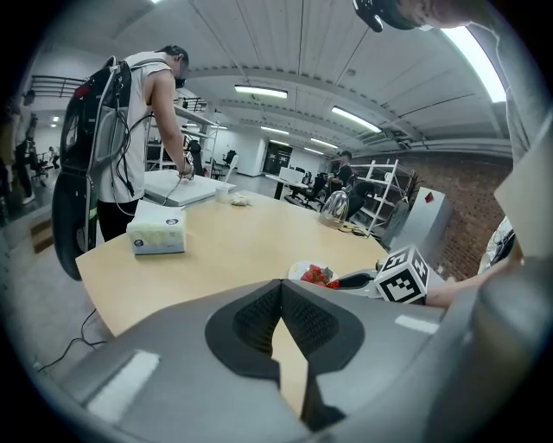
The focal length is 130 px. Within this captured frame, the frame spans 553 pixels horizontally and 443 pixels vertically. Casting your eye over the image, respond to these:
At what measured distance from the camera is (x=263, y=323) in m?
0.081

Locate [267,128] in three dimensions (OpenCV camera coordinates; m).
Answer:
(-0.427, -3.511, 4.543)

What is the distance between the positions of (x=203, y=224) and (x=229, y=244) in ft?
0.455

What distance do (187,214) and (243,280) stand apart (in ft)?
1.163

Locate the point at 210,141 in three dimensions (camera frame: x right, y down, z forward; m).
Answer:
(-2.166, -2.428, 3.537)

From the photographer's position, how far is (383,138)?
2.519m

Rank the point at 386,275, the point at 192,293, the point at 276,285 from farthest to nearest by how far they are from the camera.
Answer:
the point at 192,293 > the point at 386,275 > the point at 276,285

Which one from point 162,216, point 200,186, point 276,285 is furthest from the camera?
point 200,186

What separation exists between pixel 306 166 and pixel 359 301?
5203mm

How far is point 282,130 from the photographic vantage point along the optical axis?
4500 mm

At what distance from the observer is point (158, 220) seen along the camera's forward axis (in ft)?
0.740

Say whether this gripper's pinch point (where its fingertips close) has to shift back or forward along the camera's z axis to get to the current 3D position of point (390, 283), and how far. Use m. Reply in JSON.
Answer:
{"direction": "forward", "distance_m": 0.041}

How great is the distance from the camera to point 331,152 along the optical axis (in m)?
4.542

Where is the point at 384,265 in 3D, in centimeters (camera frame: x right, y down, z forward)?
(19.5, 8.7, 19.1)

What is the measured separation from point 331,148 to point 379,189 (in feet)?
8.197

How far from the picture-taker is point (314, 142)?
4464 mm

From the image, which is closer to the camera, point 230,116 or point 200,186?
point 200,186

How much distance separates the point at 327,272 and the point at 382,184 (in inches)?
140.58

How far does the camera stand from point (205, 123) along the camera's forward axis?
292.7 centimetres

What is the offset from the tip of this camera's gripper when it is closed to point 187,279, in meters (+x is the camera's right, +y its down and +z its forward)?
(-0.190, 0.071, 0.107)

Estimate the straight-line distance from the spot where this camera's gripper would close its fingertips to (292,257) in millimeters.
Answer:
282

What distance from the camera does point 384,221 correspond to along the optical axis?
8.994ft

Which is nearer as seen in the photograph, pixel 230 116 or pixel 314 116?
pixel 314 116

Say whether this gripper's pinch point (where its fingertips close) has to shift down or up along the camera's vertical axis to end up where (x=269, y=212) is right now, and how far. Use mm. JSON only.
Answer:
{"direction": "up", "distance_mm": 80}

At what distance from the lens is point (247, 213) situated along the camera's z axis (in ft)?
1.956

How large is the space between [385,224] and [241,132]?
5.987m

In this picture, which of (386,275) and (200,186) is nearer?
(386,275)
